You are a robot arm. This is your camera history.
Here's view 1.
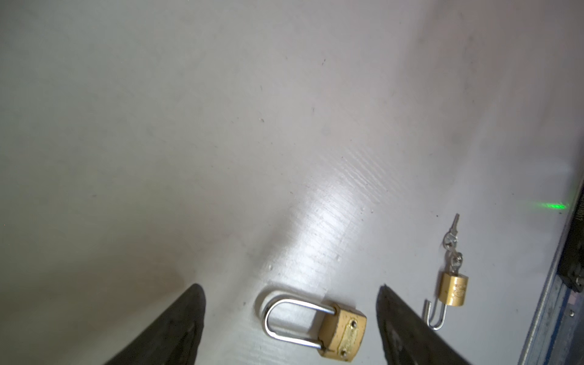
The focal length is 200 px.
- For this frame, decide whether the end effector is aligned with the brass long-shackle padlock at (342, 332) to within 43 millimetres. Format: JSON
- {"answer": false}
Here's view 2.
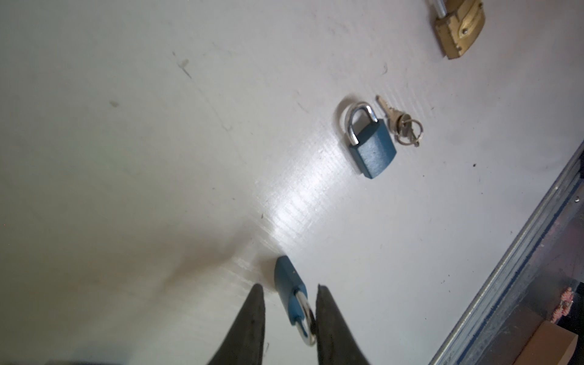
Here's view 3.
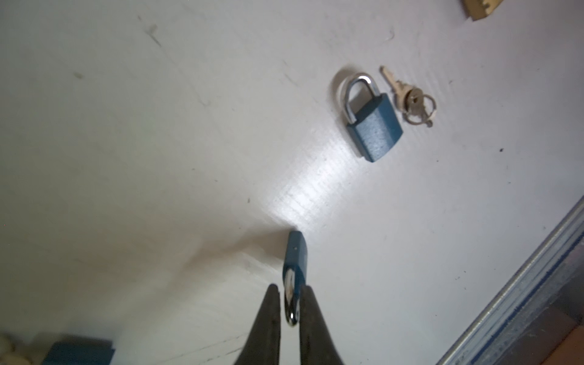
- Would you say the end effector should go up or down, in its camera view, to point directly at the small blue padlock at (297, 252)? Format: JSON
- {"answer": "up"}
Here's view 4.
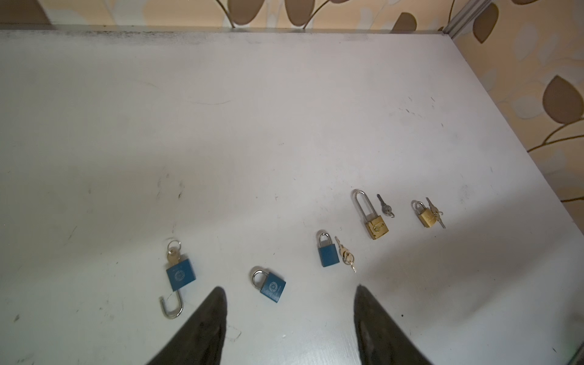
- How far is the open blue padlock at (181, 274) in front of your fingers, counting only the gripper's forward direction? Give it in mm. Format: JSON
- {"answer_mm": 102}
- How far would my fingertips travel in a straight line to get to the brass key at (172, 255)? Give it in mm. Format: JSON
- {"answer_mm": 205}
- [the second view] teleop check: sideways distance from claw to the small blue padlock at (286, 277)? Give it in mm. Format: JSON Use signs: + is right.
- {"right_mm": -2}
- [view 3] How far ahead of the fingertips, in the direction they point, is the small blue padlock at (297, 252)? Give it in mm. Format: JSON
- {"answer_mm": 16}
